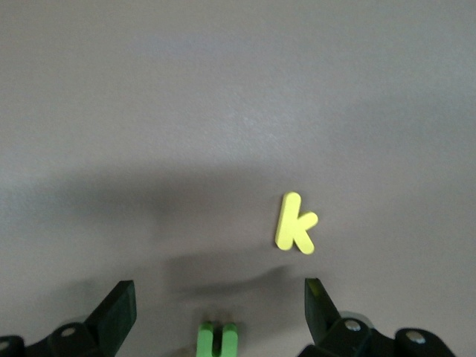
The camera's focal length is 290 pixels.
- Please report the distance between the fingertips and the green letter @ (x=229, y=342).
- 3.5 centimetres, roughly.
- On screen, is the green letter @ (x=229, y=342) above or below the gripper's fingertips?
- The green letter @ (x=229, y=342) appears below the gripper's fingertips in the image.
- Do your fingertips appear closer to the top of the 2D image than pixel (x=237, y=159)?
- No.
